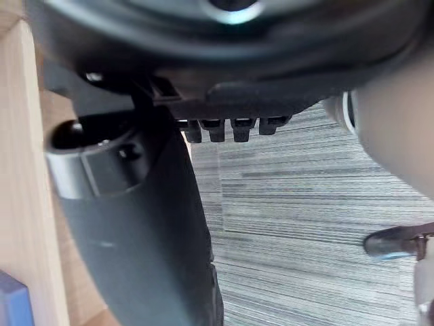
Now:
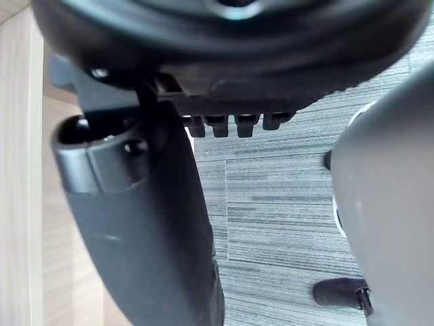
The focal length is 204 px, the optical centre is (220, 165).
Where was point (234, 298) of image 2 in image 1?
[230, 264]
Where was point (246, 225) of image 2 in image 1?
[238, 199]
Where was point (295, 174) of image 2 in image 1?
[280, 150]
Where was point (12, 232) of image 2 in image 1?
[27, 203]
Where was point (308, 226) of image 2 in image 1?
[293, 198]
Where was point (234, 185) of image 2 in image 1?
[226, 163]
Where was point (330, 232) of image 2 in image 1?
[314, 202]
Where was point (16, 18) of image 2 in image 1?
[12, 32]
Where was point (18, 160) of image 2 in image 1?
[26, 147]
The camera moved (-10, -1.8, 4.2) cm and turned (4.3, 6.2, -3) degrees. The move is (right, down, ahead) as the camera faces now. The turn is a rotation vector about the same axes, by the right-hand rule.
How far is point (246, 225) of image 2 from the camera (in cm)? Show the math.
Same point in image 1: (238, 199)
Lens distortion: small
Corrected for the turn = (238, 199) rotated by (-4.3, -6.2, 3) degrees = (214, 215)
Disparity in x = 214 - 246 = -32 px
Pixels from centre = 214 - 220 = -6 px
Depth = (focal length * move right - pixels from centre * move ahead) / disparity = (204 * (-10) - (-6) * 4.2) / (-32) = (-2040 - (-25.2)) / (-32) = -2014.8 / (-32) = 63.0 cm
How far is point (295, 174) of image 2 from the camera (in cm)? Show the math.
Same point in image 1: (280, 150)
Lens distortion: small
Corrected for the turn = (280, 150) rotated by (-4.3, -6.2, 3) degrees = (257, 168)
Disparity in x = 257 - 295 = -38 px
Pixels from centre = 257 - 220 = 37 px
Depth = (focal length * move right - pixels from centre * move ahead) / disparity = (204 * (-10) - 37 * 4.2) / (-38) = (-2040 - 155.4) / (-38) = -2195.4 / (-38) = 57.8 cm
